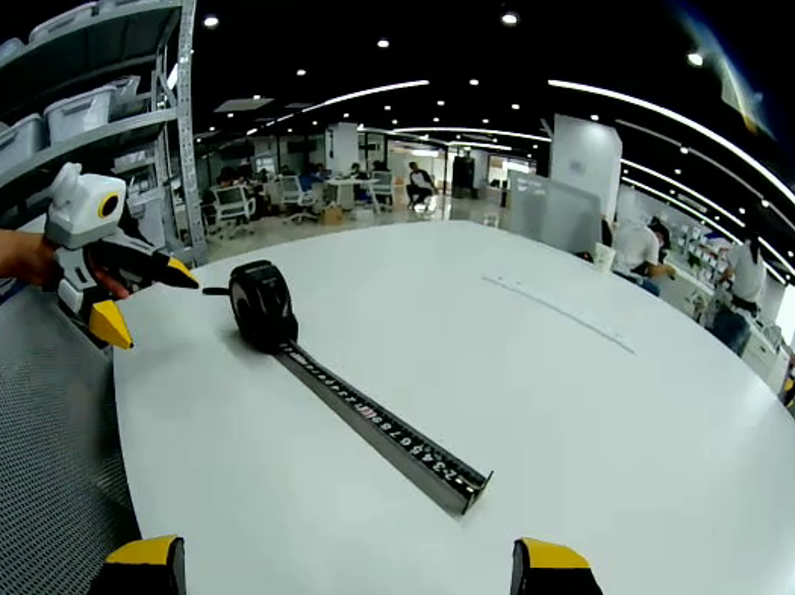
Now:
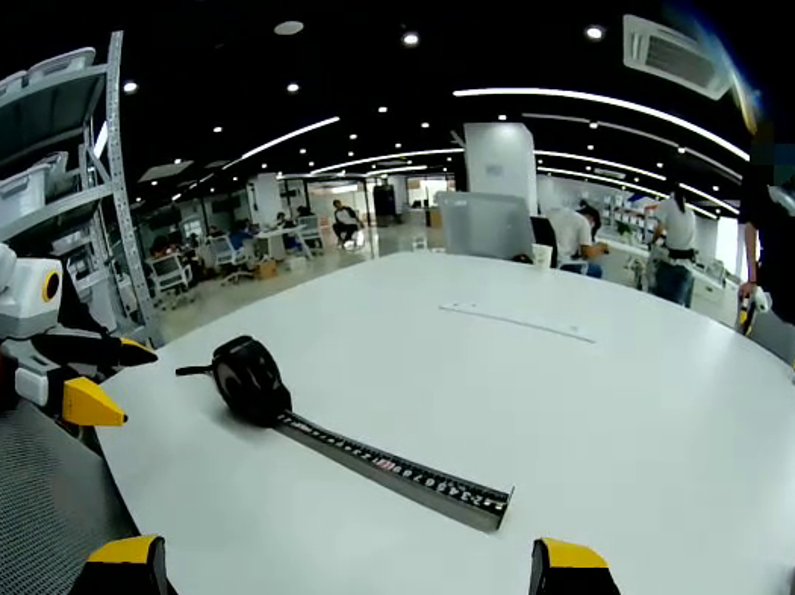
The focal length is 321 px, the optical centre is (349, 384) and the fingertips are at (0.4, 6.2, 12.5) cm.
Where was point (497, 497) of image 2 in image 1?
[472, 478]
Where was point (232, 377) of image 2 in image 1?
[243, 298]
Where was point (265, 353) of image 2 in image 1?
[278, 278]
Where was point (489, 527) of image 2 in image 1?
[456, 509]
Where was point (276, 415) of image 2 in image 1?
[279, 343]
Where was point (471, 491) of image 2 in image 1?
[447, 463]
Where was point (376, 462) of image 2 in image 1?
[358, 408]
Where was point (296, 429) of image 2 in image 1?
[293, 360]
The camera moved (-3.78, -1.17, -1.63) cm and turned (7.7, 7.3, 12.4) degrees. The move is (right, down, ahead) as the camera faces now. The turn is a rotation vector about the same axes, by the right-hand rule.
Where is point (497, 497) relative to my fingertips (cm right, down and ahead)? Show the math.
Match in image 1: (472, 478)
Lens distortion: too large to triangulate
Depth ~ 20.1 cm
Right of the camera ~ 10.6 cm
Down from the camera ~ 8.1 cm
Offset = (right, down, depth) - fingertips = (10.6, 8.1, 20.1) - (0.4, 6.2, 12.5) = (10.2, 1.9, 7.6) cm
Would closing now pinch that exact spot? no
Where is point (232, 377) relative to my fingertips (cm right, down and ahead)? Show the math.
Match in image 1: (243, 298)
Lens distortion: small
Corrected for the turn = (243, 298) rotated by (-7.7, -7.3, -12.4) degrees = (186, 369)
Disparity in x = 186 - 232 = -46 px
Pixels from centre = 186 - 349 = -163 px
Depth = (focal length * move right - pixels from centre * move ahead) / disparity = (321 * (-3.78) - (-163) * (-1.63)) / (-46) = (-1213.38 - 265.69) / (-46) = -1479.07 / (-46) = 32.2 cm
Right of the camera ~ -12.3 cm
Down from the camera ~ -0.7 cm
Offset = (right, down, depth) - fingertips = (-12.3, -0.7, 32.2) - (0.4, 6.2, 12.5) = (-12.7, -6.9, 19.7) cm
Would closing now pinch that exact spot? no
